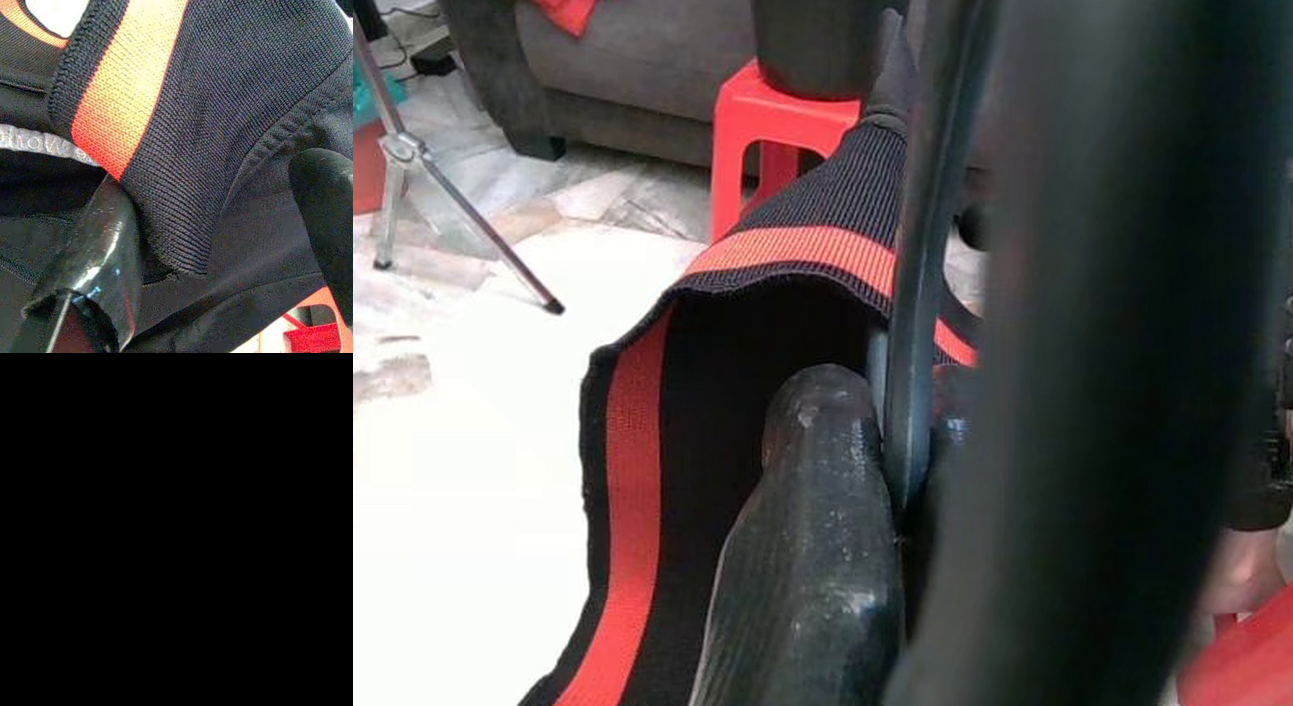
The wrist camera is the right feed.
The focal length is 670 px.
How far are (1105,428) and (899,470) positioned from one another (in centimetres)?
2.5

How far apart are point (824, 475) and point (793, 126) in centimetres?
98.4

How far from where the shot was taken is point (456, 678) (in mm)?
782

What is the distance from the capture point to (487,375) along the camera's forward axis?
1.09 m

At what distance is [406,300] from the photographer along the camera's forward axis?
47.65 inches

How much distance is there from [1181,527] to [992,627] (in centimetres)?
2.3

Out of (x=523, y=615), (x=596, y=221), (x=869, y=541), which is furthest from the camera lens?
(x=596, y=221)

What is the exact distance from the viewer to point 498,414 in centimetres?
104.0

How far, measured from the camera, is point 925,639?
0.272 feet

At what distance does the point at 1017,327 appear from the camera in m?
0.07

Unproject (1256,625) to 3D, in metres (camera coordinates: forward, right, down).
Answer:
(0.708, 0.474, 0.298)

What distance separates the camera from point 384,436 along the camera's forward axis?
100.6 cm

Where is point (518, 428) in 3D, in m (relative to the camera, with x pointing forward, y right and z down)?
(1.024, -0.474, 0.116)

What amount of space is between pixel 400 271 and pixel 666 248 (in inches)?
19.74

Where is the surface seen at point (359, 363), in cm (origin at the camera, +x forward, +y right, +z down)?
(110.4, -77.5, 1.6)

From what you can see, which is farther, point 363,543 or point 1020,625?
point 363,543

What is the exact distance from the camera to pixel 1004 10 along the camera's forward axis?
2.46 inches

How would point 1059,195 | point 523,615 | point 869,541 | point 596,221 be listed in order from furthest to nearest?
point 596,221, point 523,615, point 869,541, point 1059,195

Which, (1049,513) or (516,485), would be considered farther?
(516,485)

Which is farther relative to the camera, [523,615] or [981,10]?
[523,615]

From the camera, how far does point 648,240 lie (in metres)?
1.36

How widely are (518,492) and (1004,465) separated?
1.01 meters
